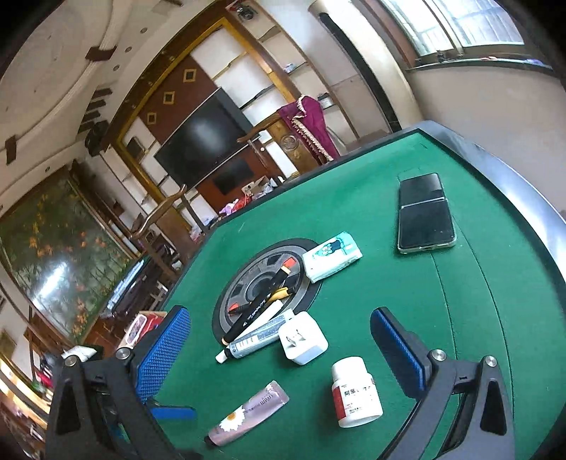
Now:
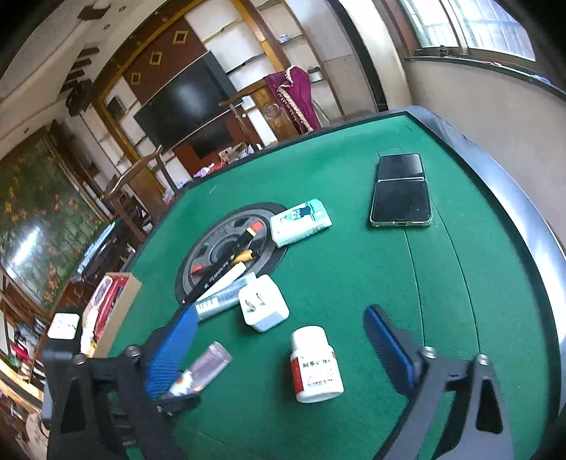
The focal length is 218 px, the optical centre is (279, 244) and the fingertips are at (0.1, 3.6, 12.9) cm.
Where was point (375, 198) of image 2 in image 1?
[401, 225]
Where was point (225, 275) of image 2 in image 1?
[263, 312]
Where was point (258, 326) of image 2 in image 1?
[299, 360]
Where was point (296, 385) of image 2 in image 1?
[338, 412]
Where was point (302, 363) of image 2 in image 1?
[344, 391]
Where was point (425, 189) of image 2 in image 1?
[447, 208]
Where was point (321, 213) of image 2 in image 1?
[351, 247]
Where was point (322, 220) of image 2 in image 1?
[353, 253]
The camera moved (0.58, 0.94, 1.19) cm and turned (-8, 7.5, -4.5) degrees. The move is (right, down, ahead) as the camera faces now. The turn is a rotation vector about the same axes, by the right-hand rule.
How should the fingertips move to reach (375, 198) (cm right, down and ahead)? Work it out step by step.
In image 1: (401, 225)
Lens distortion: too large to triangulate
Estimated depth ~ 26.2 cm
Right of the camera ~ 12.6 cm
Down from the camera ~ -6.1 cm
Offset = (right, down, depth) - fingertips = (12.6, -6.1, 26.2) - (0.1, 3.6, 12.9) = (12.5, -9.7, 13.3) cm
Between the fingers? no
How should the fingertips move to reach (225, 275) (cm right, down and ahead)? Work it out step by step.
In image 1: (263, 312)
Lens distortion: small
Corrected for the turn = (263, 312) rotated by (8, -7.5, 4.5) degrees = (231, 278)
Parallax in x = 231 - 225 = 6 px, too small to triangulate
Estimated depth ~ 29.3 cm
Right of the camera ~ -7.5 cm
Down from the camera ~ 4.2 cm
Offset = (right, down, depth) - fingertips = (-7.5, 4.2, 29.3) - (0.1, 3.6, 12.9) = (-7.6, 0.6, 16.4) cm
Between the fingers? no
